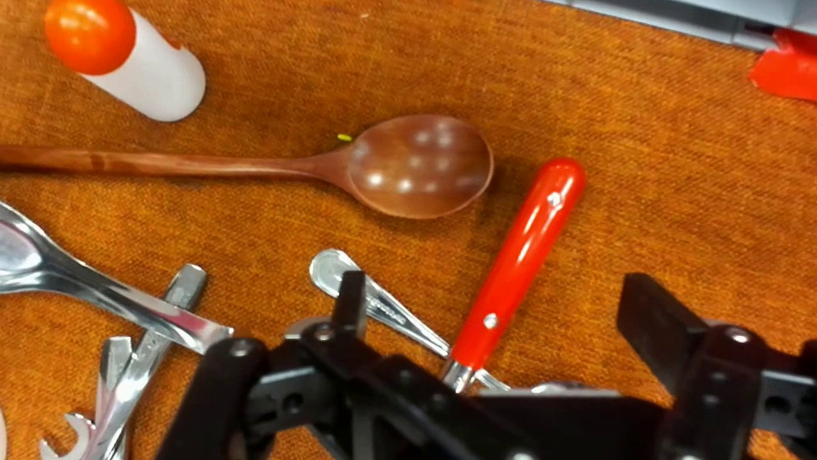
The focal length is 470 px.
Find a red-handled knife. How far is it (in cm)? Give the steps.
Pixel: (517, 262)
Endpoints: (494, 264), (530, 284)
Size in the image = √((530 - 494)² + (284 - 264)²) = 41 px
Real size ≈ 1.5 cm
Depth = focal length × real size / size in the image = 470 × 1.5 / 41 = 17.2 cm
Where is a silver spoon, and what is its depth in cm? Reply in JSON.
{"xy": [403, 321], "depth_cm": 18.5}
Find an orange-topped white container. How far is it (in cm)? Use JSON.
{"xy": [143, 66], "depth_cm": 16.6}
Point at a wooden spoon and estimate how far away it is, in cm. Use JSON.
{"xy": [418, 167], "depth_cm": 17.7}
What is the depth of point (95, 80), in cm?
16.4
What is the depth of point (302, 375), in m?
0.111
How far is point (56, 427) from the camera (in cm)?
19.8
